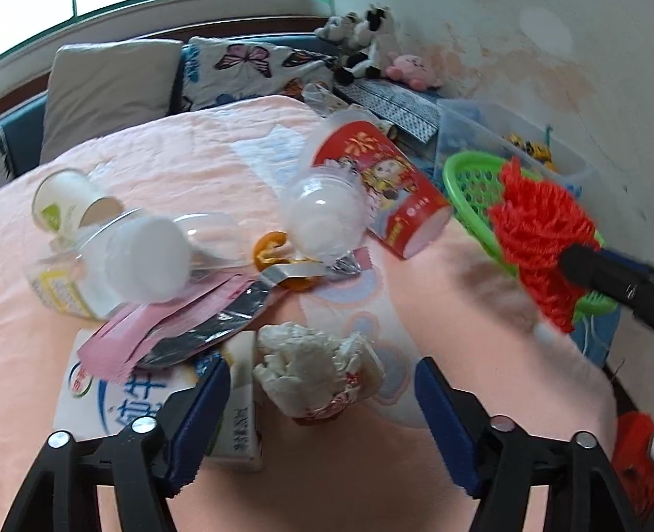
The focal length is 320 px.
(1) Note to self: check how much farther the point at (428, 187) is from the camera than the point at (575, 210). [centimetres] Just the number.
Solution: 10.0
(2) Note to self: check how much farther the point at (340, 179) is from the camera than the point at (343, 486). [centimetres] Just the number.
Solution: 8.2
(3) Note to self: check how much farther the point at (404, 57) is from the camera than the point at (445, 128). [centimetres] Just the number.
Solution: 21.5
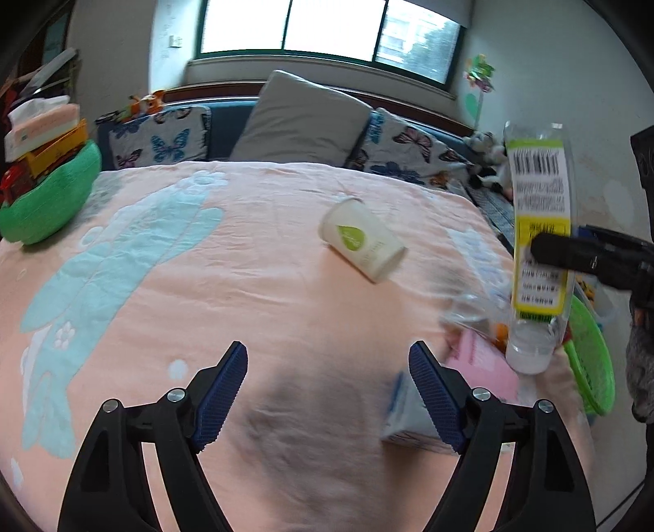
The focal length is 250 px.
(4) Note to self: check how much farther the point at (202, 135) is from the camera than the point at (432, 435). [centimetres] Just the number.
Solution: 79.0
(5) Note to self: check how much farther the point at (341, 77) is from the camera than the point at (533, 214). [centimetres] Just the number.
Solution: 126.1
